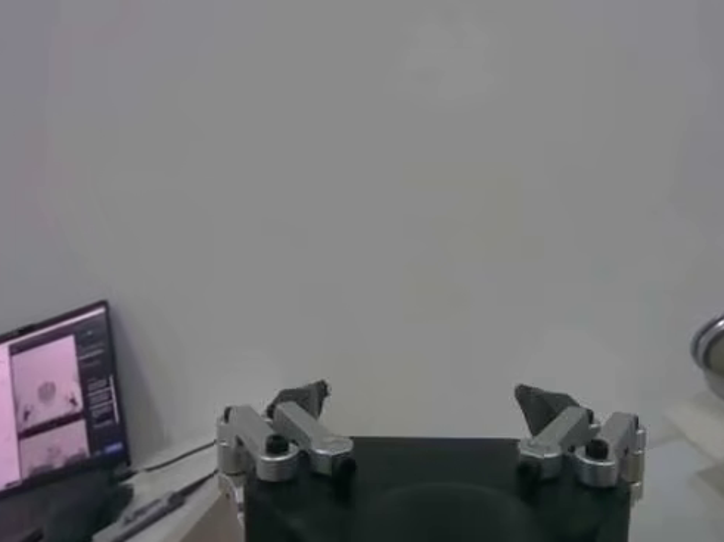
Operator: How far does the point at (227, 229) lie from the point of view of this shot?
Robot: 73.3 centimeters.
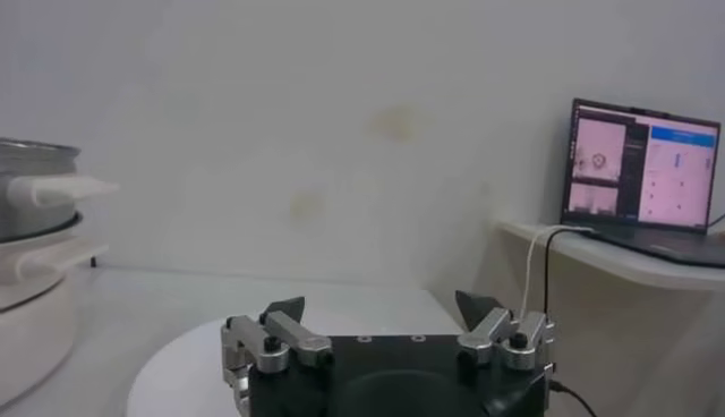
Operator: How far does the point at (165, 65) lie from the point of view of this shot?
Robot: 63.9 centimeters.
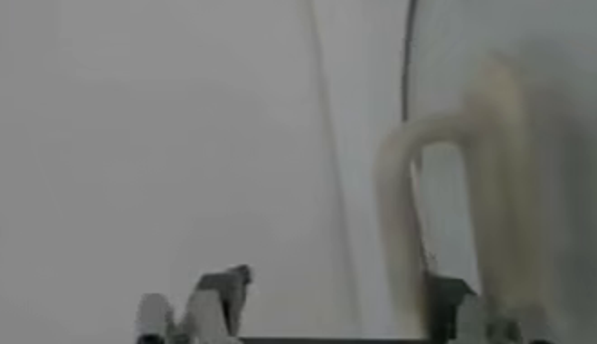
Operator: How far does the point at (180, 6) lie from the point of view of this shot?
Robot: 48.5 centimeters.
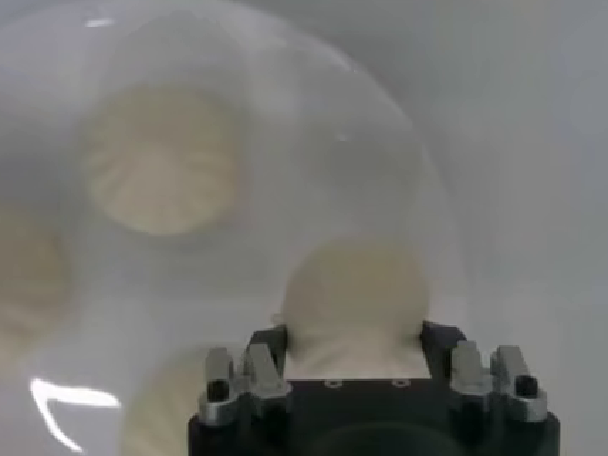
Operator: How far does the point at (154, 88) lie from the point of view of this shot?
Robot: 24.2 centimeters.
